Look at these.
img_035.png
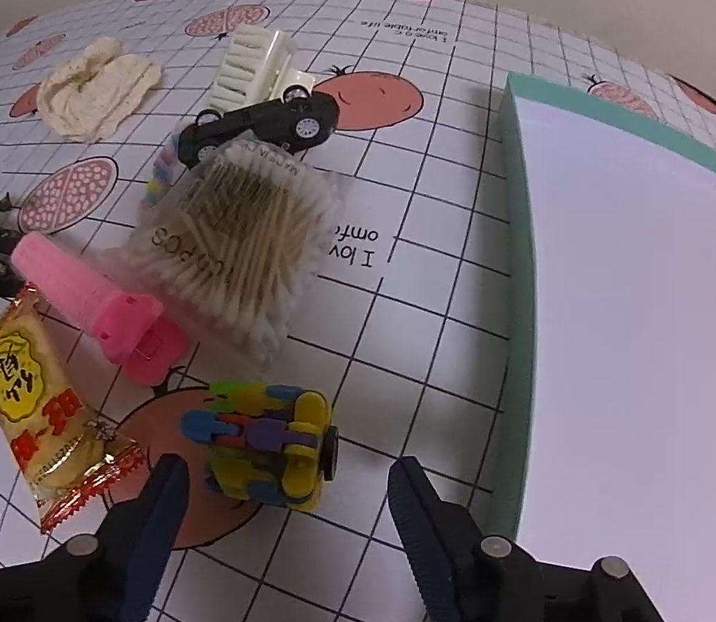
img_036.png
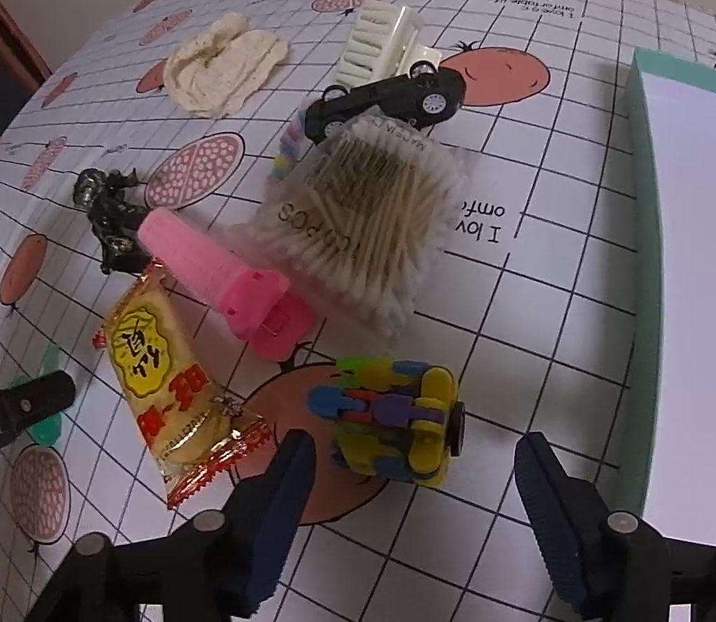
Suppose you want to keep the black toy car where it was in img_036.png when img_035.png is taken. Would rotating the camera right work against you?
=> yes
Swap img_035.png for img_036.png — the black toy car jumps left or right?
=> right
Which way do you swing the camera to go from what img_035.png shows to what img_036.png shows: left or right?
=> left
